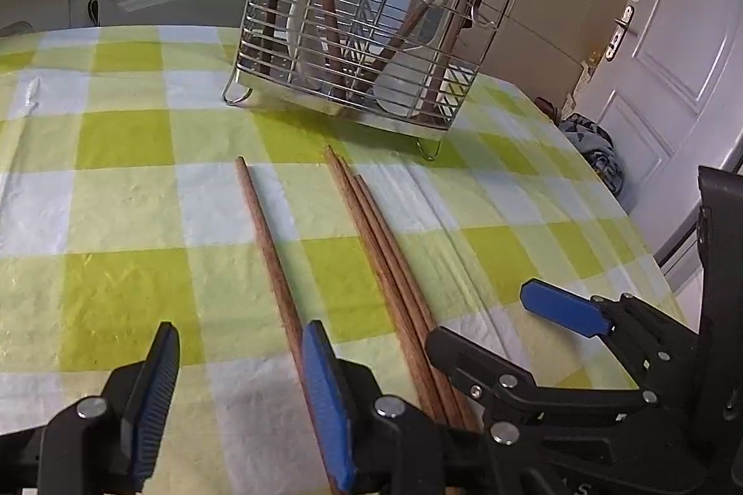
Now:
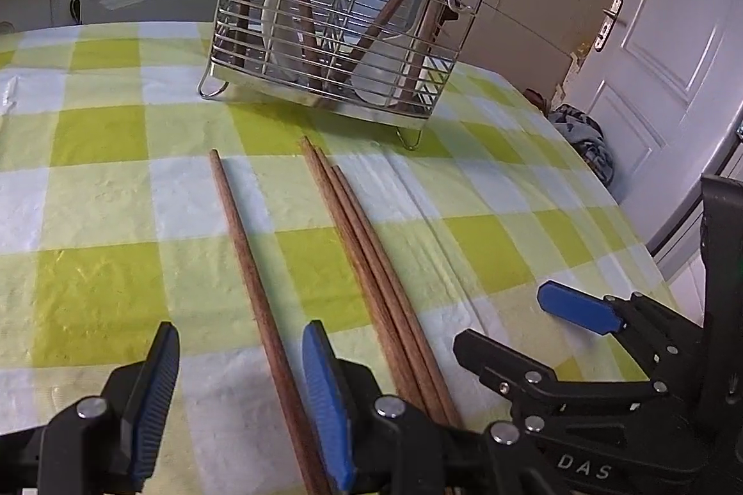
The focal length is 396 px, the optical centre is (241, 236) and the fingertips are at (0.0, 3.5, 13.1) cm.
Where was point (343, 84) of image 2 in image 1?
[366, 94]
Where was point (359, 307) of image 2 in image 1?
[382, 316]
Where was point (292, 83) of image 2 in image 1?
[316, 92]
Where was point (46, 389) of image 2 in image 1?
[75, 393]
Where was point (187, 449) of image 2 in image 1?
[216, 453]
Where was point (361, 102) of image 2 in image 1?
[383, 112]
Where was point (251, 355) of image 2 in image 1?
[278, 362]
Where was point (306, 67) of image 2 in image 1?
[329, 76]
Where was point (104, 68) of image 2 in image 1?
[126, 71]
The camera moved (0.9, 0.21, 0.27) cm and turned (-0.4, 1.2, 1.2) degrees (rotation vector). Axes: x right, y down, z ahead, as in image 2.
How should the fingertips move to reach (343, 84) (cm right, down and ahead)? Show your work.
Match in image 1: (366, 94)
Lens distortion: too large to triangulate
Estimated depth ≈ 22.7 cm
Right of the camera ≈ 6.4 cm
Down from the camera ≈ -9.5 cm
From the fingertips = (right, down, depth) − fingertips = (6.4, -9.5, 22.7) − (0.0, 3.5, 13.1) = (6.4, -13.0, 9.6) cm
Would closing now pinch that exact spot? no
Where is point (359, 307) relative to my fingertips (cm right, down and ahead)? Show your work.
Match in image 1: (382, 316)
Lens distortion: too large to triangulate
Estimated depth ≈ 17.5 cm
Right of the camera ≈ 5.4 cm
Down from the camera ≈ 3.3 cm
From the fingertips = (right, down, depth) − fingertips = (5.4, 3.3, 17.5) − (0.0, 3.5, 13.1) = (5.4, -0.2, 4.4) cm
Would closing now pinch that exact spot? no
